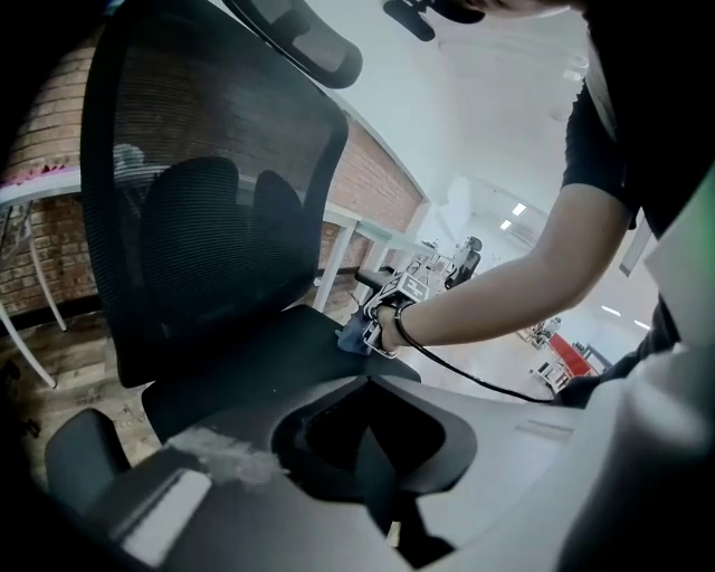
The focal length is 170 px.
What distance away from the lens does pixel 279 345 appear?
358 millimetres

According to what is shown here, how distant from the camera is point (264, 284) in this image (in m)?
0.314

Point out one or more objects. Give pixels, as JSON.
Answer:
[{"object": "black mesh-backed office chair", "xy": [212, 189]}]

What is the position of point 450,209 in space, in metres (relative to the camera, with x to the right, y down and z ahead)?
(1.900, -1.875, 3.194)

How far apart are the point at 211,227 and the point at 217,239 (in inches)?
0.80

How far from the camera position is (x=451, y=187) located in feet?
7.483

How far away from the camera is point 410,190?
2.061m

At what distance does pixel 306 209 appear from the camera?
34.1 centimetres

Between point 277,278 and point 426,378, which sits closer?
point 277,278

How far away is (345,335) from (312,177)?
388 millimetres

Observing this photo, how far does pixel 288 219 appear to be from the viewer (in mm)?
307

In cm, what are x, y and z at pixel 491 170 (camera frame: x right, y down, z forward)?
(199.4, -196.1, 189.2)

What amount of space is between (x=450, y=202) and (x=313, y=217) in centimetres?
338.6

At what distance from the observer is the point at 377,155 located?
4.251 ft

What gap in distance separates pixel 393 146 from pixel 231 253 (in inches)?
65.24

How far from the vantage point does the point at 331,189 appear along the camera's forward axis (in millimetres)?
1217

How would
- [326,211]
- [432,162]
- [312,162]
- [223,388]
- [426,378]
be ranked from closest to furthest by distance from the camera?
[223,388] < [312,162] < [326,211] < [426,378] < [432,162]

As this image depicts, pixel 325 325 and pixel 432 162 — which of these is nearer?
pixel 325 325
